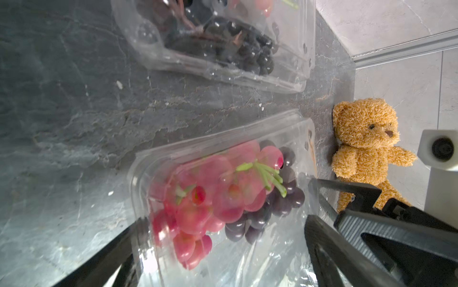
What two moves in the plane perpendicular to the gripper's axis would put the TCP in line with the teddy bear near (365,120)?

To center the teddy bear near (365,120) on the tool axis, the gripper moves 30.5 cm to the right and 4.2 cm down.

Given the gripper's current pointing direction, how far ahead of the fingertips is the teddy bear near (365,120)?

The axial distance from the jaws to the teddy bear near (365,120) is 27.2 cm.

